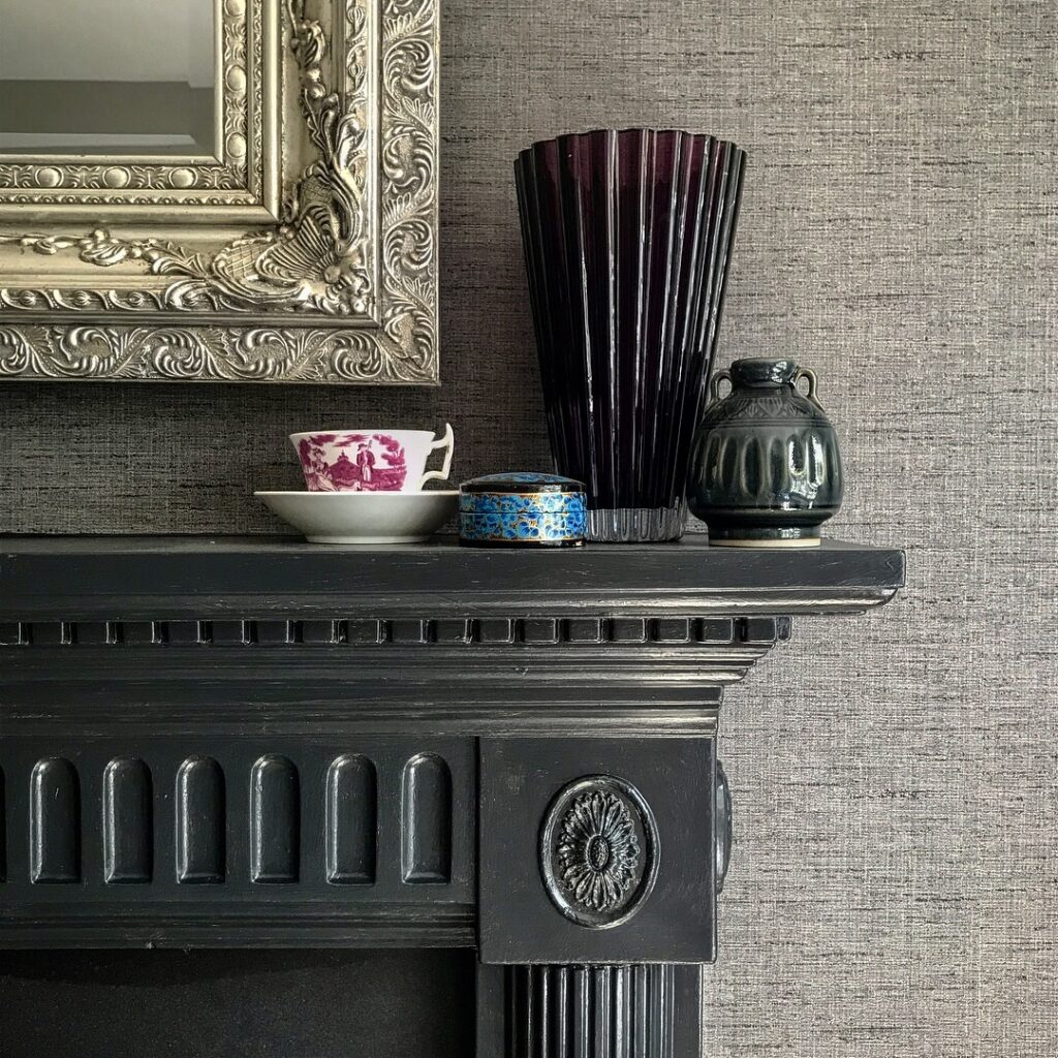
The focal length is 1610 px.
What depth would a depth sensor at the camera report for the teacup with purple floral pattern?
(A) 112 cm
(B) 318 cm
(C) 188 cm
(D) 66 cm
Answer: A
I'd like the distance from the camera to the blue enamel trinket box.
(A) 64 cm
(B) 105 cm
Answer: B
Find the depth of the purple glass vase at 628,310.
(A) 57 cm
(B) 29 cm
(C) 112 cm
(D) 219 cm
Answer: C
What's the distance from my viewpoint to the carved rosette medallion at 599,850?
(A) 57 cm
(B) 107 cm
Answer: B
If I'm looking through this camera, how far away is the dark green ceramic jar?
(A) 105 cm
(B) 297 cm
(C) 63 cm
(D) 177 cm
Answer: A
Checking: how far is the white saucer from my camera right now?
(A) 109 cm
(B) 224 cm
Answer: A
